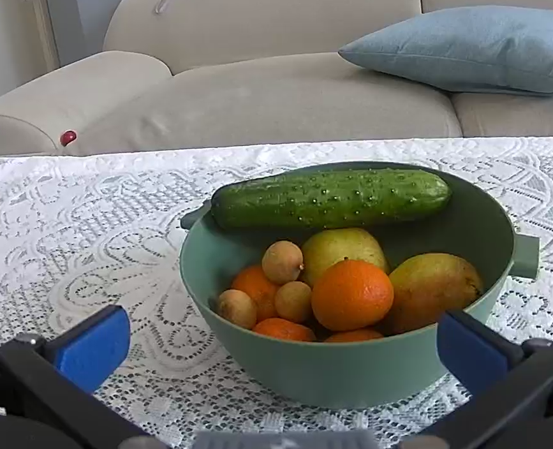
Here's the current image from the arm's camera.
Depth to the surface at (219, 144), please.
Looks like 70.0 cm.
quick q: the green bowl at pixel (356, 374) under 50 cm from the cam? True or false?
true
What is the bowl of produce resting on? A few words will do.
A white lace tablecloth
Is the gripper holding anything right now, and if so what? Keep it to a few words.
Nothing, its jaws are open
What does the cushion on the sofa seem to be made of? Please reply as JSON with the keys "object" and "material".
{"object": "cushion", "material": "fabric"}
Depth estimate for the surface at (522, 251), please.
It's 22.3 cm away.
